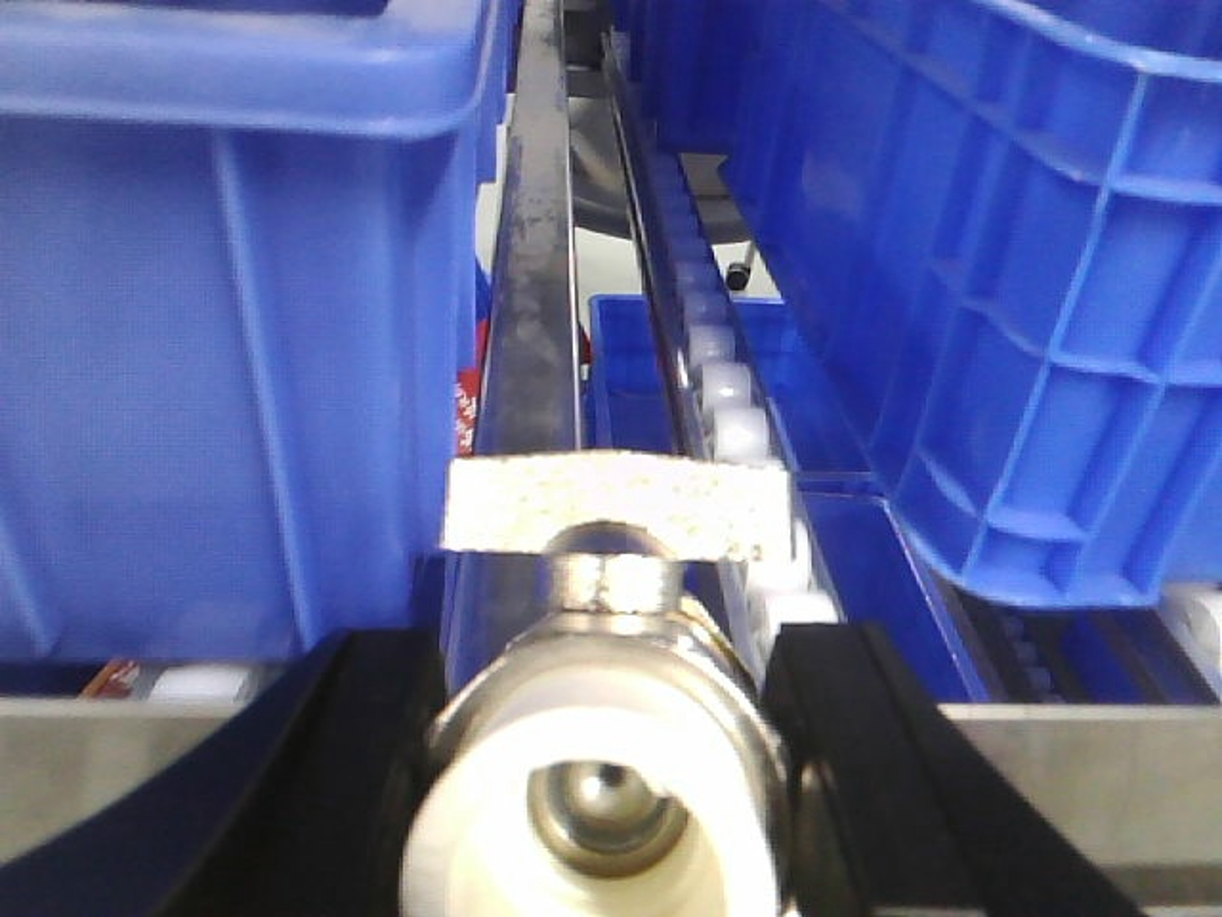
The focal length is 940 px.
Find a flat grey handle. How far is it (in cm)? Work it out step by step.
Pixel: (615, 511)
Edge pixels: (447, 496), (790, 512)
Apparent size = sqrt((790 - 447)**2 + (512 - 496)**2) = 343 px
True size ~ 4.2 cm
Distance from the camera = focal length * true size / apparent size = 940 * 4.2 / 343 = 11.5 cm
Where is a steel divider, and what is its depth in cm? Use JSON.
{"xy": [526, 289], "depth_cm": 41.7}
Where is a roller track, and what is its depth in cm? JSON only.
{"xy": [736, 411], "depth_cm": 39.9}
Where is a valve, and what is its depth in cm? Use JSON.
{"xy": [602, 784], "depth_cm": 9.6}
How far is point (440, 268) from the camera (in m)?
0.21
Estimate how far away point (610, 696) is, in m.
0.09
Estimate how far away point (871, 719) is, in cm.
9.1
